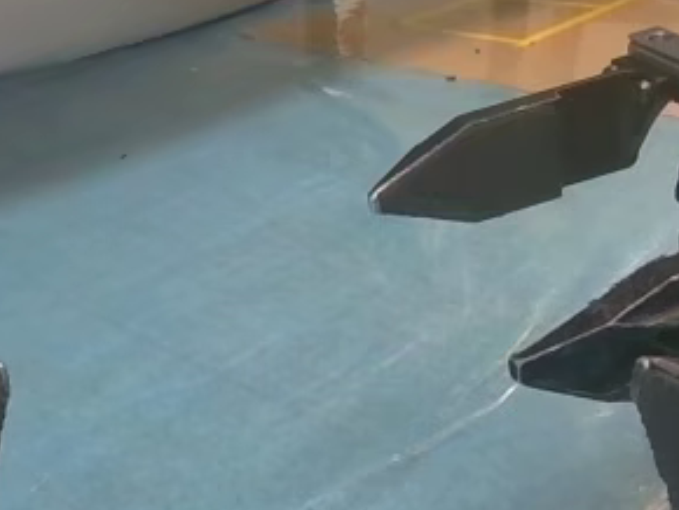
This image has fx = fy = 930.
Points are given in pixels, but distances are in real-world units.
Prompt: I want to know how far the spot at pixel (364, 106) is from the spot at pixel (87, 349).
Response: ~31.4 cm.

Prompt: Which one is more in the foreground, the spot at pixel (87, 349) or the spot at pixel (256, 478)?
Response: The spot at pixel (256, 478).

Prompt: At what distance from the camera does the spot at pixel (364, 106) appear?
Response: ~59.2 cm.

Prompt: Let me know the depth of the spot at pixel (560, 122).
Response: ~22.6 cm.

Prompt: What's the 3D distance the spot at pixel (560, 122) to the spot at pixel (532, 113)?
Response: ~0.8 cm.

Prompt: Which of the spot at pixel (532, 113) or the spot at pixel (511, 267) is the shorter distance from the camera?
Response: The spot at pixel (532, 113).

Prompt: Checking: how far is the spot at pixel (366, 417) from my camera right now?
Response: ~28.8 cm.

